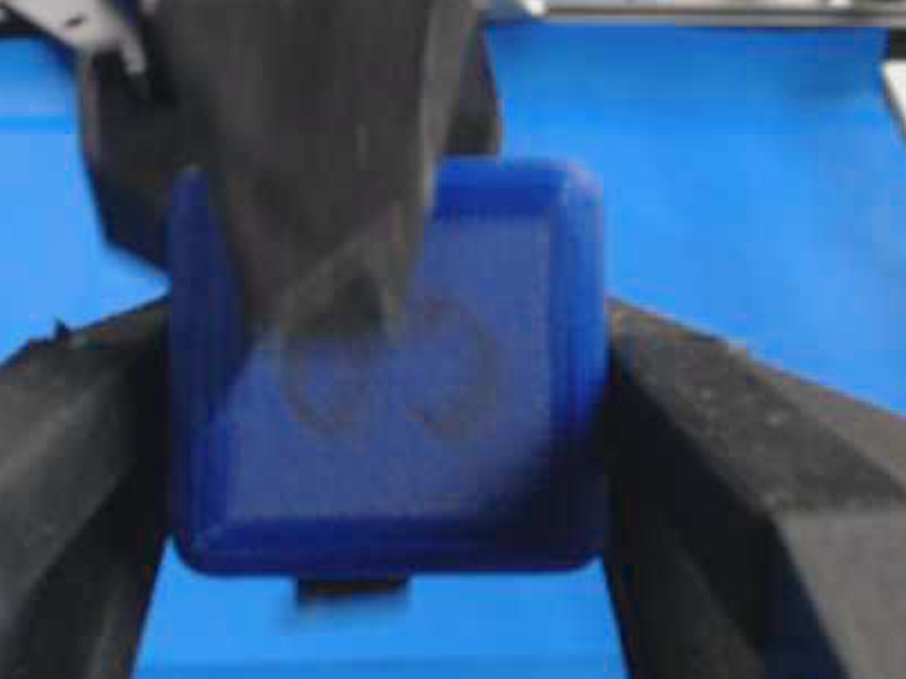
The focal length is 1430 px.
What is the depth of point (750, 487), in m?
0.10
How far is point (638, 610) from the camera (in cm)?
13.3
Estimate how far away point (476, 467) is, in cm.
13.9
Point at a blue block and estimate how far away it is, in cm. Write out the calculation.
Pixel: (424, 447)
Edge pixels: (174, 372), (604, 365)
Span in pixels = sqrt((604 - 174)^2 + (372 - 365)^2) = 430 px
Actual span ≈ 4.2 cm
Depth = focal length * actual span / span in pixels = 1430 * 4.2 / 430 = 14.0 cm
